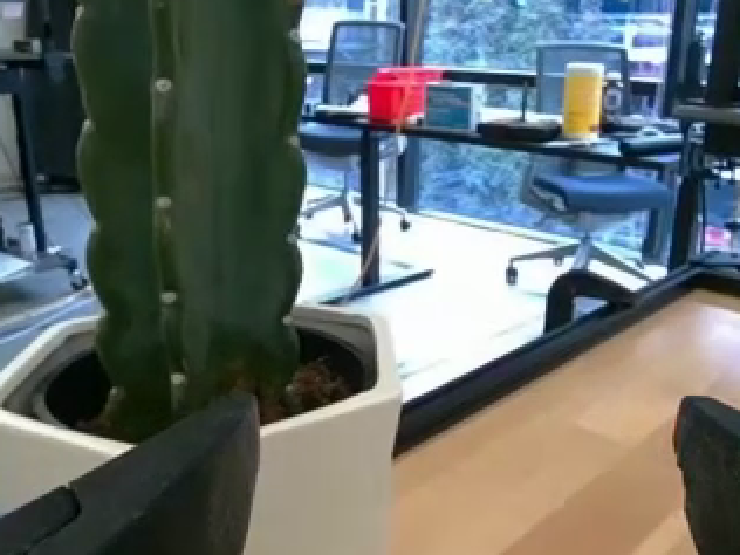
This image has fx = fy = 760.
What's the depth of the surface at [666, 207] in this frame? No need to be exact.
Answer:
263 centimetres
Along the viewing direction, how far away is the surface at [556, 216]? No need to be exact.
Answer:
274 centimetres
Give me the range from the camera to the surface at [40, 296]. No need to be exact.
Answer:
318 centimetres
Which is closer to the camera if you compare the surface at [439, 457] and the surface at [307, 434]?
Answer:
The surface at [307, 434]
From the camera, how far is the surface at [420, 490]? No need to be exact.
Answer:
42 centimetres
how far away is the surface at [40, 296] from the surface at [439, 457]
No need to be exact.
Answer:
306 centimetres
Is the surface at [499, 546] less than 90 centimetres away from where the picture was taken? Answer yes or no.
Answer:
Yes
